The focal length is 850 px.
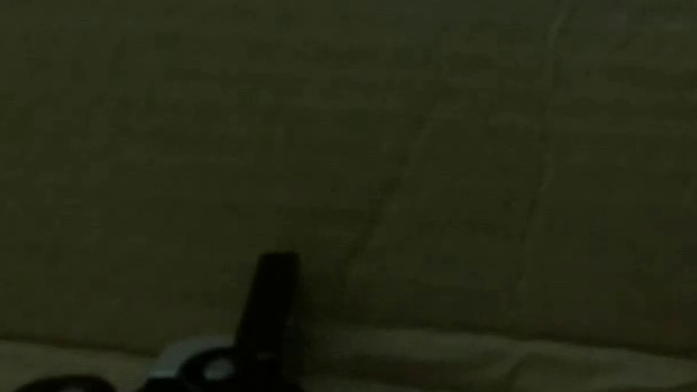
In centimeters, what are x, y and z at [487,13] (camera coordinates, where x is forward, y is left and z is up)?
(14.7, -2.4, 3.2)

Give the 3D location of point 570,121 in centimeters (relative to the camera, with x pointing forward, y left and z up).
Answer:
(14.9, -3.9, 1.3)

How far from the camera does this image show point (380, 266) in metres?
0.16

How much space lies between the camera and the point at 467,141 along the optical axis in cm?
15.2

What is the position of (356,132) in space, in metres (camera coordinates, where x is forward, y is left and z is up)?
(0.155, -0.002, 0.012)

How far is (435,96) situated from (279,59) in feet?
0.10

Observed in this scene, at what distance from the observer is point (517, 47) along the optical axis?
0.484ft

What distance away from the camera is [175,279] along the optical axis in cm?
16.7

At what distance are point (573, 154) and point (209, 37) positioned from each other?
0.227ft

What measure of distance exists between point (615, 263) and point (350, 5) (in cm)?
6.7

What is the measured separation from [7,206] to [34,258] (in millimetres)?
11

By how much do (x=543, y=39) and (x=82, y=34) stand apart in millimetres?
85

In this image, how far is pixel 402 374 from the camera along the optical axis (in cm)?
16.4

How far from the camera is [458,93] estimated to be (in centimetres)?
15.1

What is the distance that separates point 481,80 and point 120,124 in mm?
68

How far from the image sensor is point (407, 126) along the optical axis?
0.15 meters

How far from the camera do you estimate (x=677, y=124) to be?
5.75 inches

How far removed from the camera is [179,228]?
164 mm
